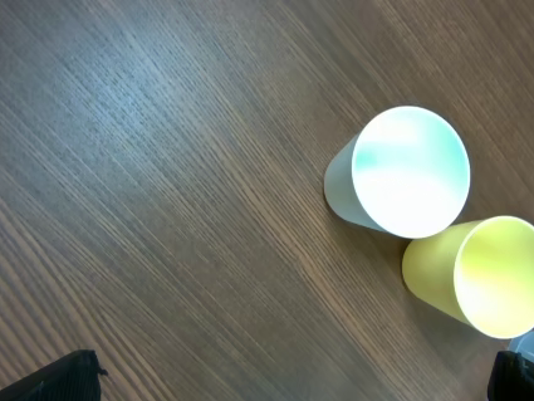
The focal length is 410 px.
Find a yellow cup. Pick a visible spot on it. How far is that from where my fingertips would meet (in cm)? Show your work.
Where the fingertips would meet: pixel (293, 371), depth ≈ 9.5 cm
Yellow cup: pixel (479, 269), depth ≈ 31.0 cm
Ahead = object depth - fingertip depth = 31.0 - 9.5 = 21.5 cm
Right of the fingertips ≈ 14.0 cm
Down from the fingertips ≈ -0.1 cm
Straight-line distance = √(ahead² + right² + down²) = √(21.5² + 14.0² + (-0.1)²) = 25.7 cm
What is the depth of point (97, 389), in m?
0.097
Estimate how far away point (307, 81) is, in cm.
31.0
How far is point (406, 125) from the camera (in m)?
0.250
